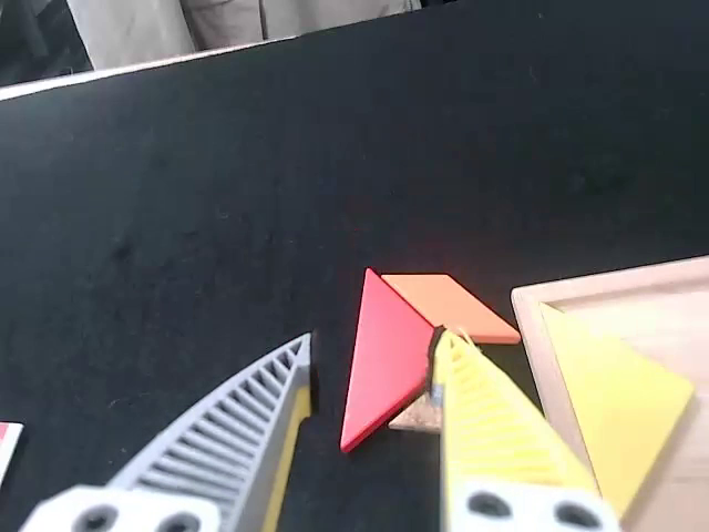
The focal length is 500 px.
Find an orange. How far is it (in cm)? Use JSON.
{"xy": [449, 305], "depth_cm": 24.4}
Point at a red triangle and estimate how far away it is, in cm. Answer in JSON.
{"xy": [382, 367], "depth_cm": 22.8}
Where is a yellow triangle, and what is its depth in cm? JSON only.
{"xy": [615, 400], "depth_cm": 20.9}
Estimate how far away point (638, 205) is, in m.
0.262
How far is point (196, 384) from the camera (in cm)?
25.2
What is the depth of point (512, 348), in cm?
23.1
